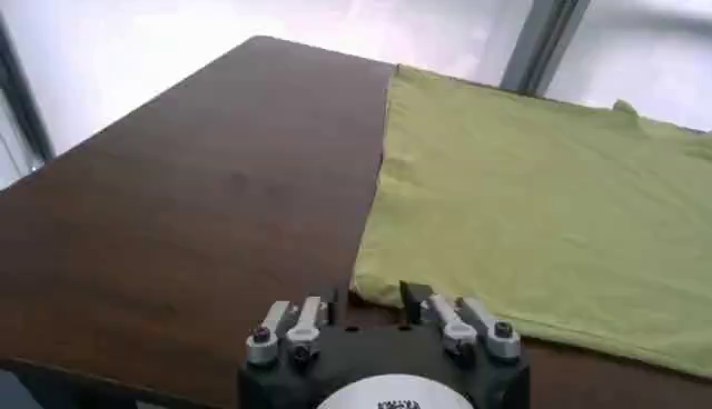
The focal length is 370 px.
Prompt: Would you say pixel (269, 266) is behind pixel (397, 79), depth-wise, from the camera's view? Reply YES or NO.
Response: NO

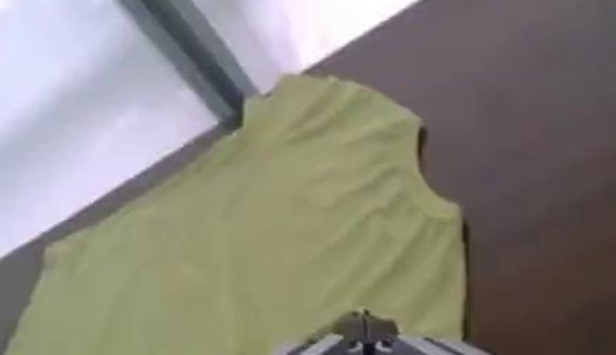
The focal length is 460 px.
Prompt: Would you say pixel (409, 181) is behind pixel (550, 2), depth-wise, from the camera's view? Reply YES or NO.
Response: NO

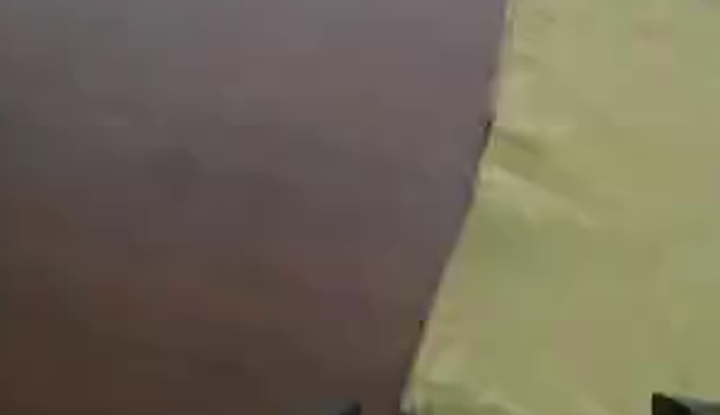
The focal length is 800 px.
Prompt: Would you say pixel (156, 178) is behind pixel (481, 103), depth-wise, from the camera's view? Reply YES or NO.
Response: NO

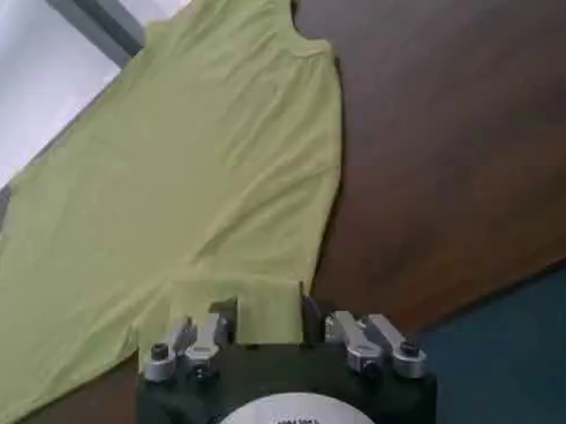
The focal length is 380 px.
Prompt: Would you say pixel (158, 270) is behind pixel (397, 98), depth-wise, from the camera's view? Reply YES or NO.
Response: YES

